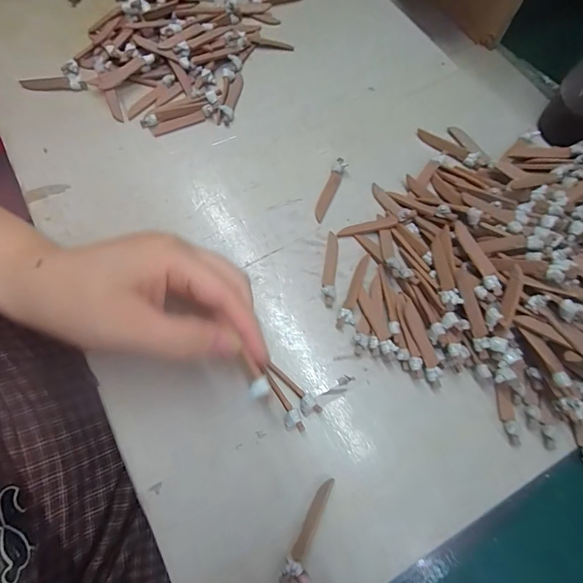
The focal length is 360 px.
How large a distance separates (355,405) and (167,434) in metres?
0.123

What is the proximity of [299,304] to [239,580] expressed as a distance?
0.550 ft

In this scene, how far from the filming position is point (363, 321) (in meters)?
0.256

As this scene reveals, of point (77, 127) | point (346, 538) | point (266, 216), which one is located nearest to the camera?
point (346, 538)

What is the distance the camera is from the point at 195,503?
218mm

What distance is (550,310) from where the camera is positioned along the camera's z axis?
219 mm

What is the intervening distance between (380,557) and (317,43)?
0.417 metres

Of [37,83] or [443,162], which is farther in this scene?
[37,83]

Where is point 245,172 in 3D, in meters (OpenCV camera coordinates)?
(-0.037, -0.098, 0.298)

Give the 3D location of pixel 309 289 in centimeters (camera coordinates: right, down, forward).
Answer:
(1.4, -0.1, 26.6)

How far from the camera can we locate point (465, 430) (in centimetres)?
23.5

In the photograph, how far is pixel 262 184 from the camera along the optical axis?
11.66 inches

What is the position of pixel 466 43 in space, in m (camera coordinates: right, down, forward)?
(0.169, -0.238, 0.349)

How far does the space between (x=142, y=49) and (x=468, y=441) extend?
1.325 feet

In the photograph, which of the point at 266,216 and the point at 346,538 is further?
the point at 266,216

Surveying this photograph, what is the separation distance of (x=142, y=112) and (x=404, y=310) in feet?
0.910

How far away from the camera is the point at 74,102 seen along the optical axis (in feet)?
1.070

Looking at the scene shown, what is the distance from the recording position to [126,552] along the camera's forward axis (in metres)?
0.317

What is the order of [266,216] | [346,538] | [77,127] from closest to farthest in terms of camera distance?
[346,538] < [266,216] < [77,127]

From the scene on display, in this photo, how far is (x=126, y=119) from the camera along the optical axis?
1.036 ft

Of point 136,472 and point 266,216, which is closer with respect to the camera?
point 136,472

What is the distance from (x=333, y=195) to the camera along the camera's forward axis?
0.289 m

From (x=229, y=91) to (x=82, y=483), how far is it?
1.170 feet
